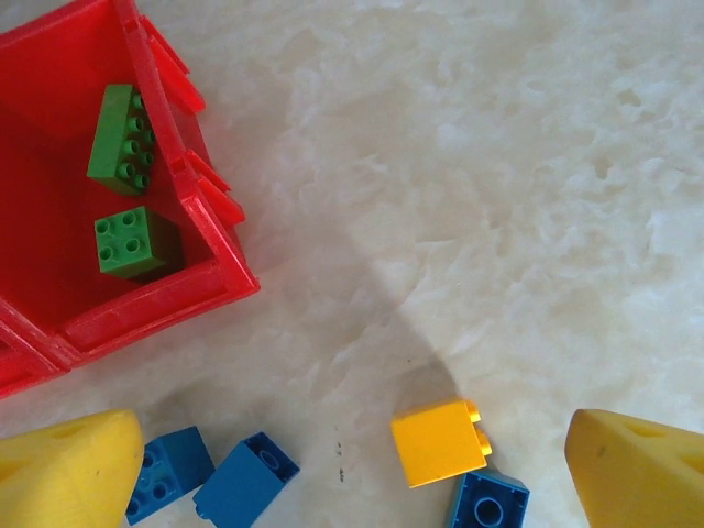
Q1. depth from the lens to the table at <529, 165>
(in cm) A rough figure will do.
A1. Roughly 26 cm from the viewpoint.

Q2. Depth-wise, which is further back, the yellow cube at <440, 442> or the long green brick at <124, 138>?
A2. The more distant is the long green brick.

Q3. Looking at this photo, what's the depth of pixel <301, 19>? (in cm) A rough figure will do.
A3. 31 cm or so.

